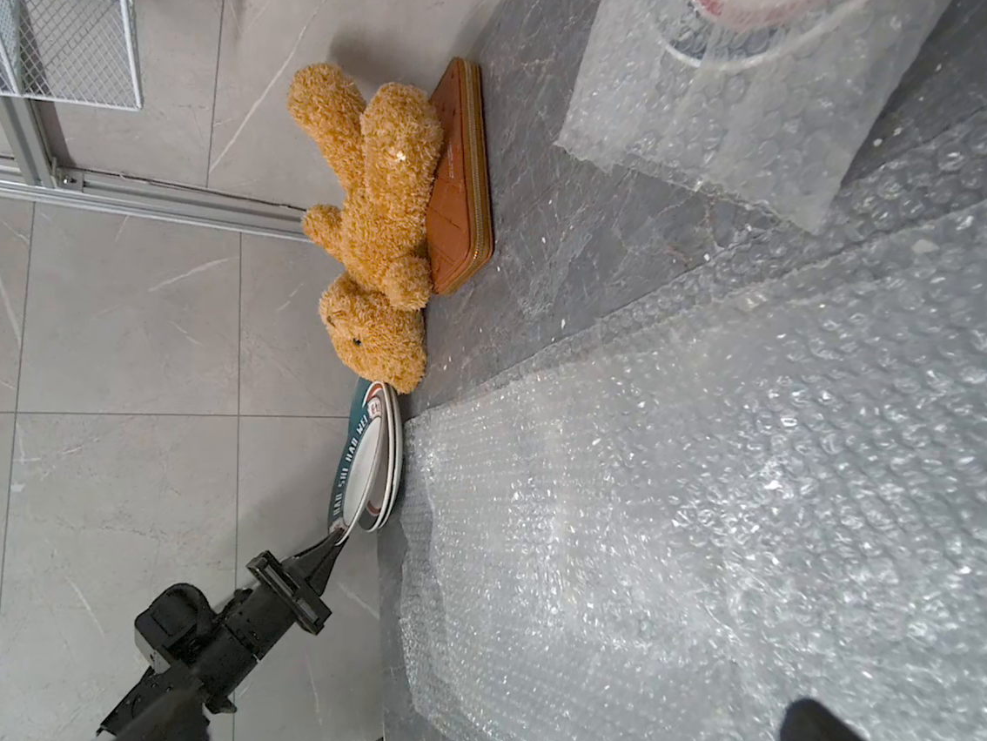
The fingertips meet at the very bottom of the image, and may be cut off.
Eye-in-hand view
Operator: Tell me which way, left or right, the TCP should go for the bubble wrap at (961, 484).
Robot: right
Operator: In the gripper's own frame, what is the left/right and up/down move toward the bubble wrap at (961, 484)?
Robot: right by 6.3 inches and down by 1.3 inches
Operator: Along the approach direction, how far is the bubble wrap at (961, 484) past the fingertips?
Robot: 4.3 inches
